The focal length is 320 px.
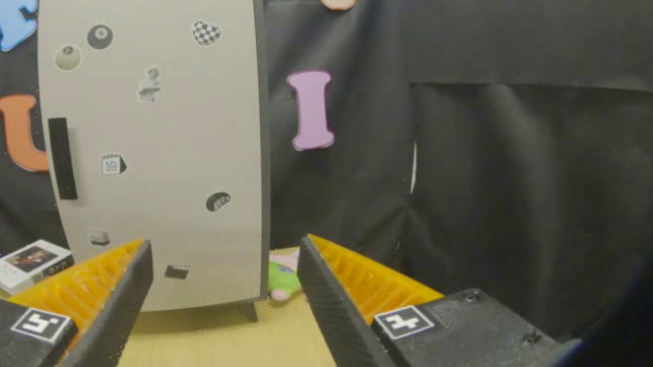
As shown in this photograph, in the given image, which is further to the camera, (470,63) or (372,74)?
(372,74)

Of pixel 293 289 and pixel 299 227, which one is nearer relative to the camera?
pixel 293 289

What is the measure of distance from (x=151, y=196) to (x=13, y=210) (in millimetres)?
791

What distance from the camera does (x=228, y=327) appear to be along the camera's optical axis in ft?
2.356

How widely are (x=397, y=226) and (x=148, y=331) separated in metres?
1.089

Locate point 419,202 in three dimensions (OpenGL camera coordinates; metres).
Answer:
(0.412, -0.108, -1.352)

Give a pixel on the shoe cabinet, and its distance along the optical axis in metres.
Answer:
[157,126], 0.461 metres

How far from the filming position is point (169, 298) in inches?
23.49

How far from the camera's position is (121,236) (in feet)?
1.649

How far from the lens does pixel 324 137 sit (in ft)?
3.863

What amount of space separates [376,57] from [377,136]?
35.4 cm

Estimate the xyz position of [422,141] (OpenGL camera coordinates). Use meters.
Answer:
(0.407, 0.176, -1.276)

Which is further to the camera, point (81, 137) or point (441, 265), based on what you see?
point (441, 265)

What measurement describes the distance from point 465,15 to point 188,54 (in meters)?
0.967

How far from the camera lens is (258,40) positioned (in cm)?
48.0

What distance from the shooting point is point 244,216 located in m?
0.589

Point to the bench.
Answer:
(206, 362)

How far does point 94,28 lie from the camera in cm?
35.0

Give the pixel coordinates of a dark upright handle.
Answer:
(61, 157)

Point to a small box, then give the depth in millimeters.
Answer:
[27,264], 570 millimeters

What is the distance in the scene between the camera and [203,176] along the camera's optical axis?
527mm
